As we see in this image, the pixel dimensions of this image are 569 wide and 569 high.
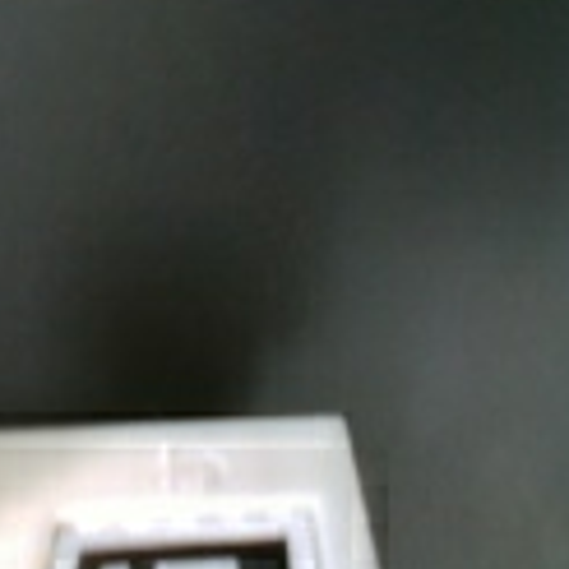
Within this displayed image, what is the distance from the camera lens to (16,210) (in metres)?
0.101

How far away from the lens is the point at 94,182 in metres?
0.101

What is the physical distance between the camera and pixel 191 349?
0.349 ft

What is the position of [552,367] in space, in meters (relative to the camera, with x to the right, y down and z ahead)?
(0.040, 0.007, 0.111)

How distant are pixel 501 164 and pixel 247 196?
1.42 inches

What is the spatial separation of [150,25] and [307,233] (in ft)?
0.090

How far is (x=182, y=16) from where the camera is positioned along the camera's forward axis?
0.098 meters

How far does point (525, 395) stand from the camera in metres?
0.111

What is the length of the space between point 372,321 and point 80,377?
43mm

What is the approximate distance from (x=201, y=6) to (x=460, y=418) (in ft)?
0.169

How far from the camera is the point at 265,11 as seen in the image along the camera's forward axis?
0.099 m

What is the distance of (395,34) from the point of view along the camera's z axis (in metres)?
0.101

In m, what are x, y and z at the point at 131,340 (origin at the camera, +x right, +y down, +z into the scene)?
(-0.022, 0.005, 0.105)

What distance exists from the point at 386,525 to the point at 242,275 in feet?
0.104

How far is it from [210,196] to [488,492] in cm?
5.0

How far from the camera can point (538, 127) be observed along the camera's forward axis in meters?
0.105

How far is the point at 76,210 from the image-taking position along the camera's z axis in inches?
4.00

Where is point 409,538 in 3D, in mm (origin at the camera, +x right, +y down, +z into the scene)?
(19, 22, 114)
